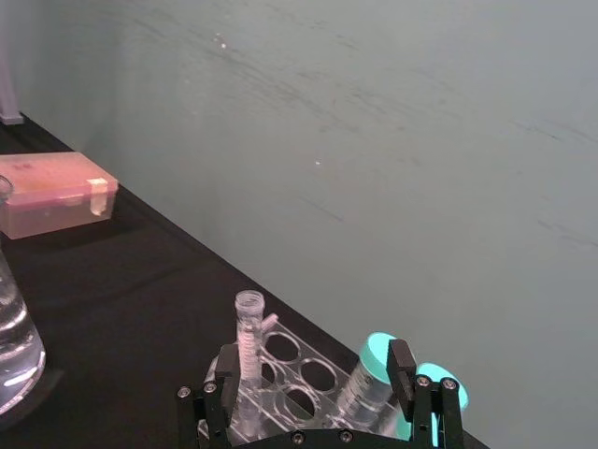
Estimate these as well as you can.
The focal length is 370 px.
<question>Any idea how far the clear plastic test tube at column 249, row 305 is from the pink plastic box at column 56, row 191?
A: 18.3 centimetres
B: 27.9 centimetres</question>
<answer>B</answer>
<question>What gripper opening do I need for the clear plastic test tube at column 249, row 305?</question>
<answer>1.6 centimetres.</answer>
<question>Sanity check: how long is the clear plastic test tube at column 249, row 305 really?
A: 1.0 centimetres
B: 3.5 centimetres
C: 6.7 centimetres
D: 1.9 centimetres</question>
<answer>C</answer>
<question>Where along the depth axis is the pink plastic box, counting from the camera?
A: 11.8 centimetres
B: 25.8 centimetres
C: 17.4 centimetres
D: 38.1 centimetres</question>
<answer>D</answer>
